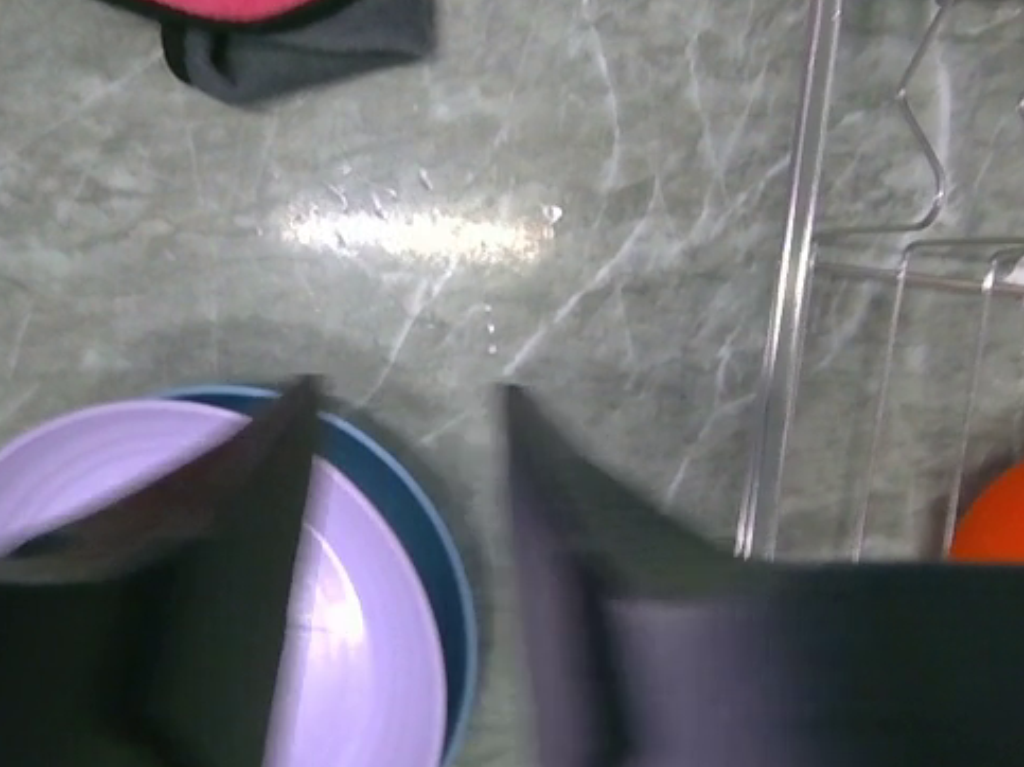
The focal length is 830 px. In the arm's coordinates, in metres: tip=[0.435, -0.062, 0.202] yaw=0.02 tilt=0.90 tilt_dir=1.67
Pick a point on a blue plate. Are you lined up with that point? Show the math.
Blue plate: at (365, 462)
Going straight down, the gripper lands at: (480, 352)
Gap right in the picture ≈ -0.042 m
Gap up in the picture ≈ -0.040 m
Picture right, in the arm's axes = (cos(yaw), sin(yaw)) = (cos(0.02), sin(0.02)) = (1.000, 0.020)
Picture up, in the arm's axes = (-sin(yaw), cos(yaw)) = (-0.020, 1.000)
Move = gap right × picture right + gap up × picture up = -0.042 × (1.000, 0.020) + (-0.040) × (-0.020, 1.000) = (-0.041, -0.041) m
Goal = tip + move = (0.435, -0.062) + (-0.041, -0.041) = (0.394, -0.103) m
Distance to move = √((-0.041)² + (-0.041)²) = 0.058 m
Lined up (within 0.02 m)? 0.058 ≥ 0.02, so no
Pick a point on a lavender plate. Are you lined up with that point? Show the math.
Lavender plate: at (359, 712)
Going straight down, the gripper lands at: (480, 352)
Gap right in the picture ≈ -0.041 m
Gap up in the picture ≈ -0.128 m
Picture right, in the arm's axes = (cos(yaw), sin(yaw)) = (cos(0.02), sin(0.02)) = (1.000, 0.020)
Picture up, in the arm's axes = (-sin(yaw), cos(yaw)) = (-0.020, 1.000)
Move = gap right × picture right + gap up × picture up = -0.041 × (1.000, 0.020) + (-0.128) × (-0.020, 1.000) = (-0.038, -0.129) m
Goal = tip + move = (0.435, -0.062) + (-0.038, -0.129) = (0.397, -0.191) m
Distance to move = √((-0.038)² + (-0.129)²) = 0.134 m
Lined up (within 0.02 m)? 0.134 ≥ 0.02, so no
